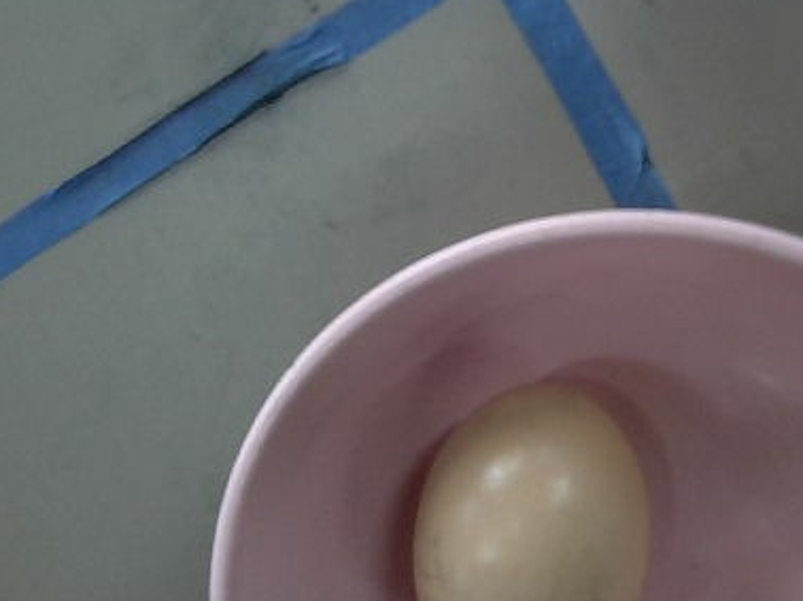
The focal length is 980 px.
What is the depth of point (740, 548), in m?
0.194
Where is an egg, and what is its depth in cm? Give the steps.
Location: (532, 519)
Edge pixels: (415, 542), (648, 542)
Span in the image = 648 - 415 = 233 px
Real span ~ 4.3 cm
Distance from the camera = focal length * real span / span in the image = 980 * 4.3 / 233 = 18.1 cm
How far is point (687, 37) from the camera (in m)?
0.182
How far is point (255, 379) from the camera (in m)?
0.214
